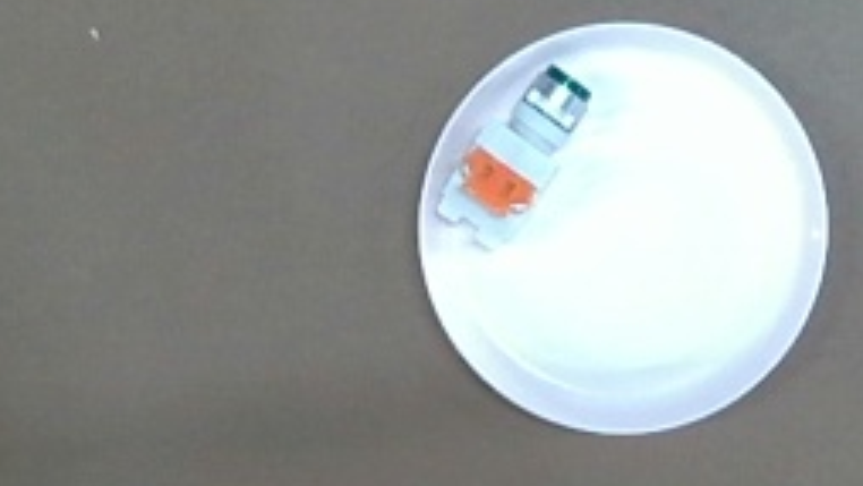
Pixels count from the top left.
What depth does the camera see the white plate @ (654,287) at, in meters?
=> 0.608 meters
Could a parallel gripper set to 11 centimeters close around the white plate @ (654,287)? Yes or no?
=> No
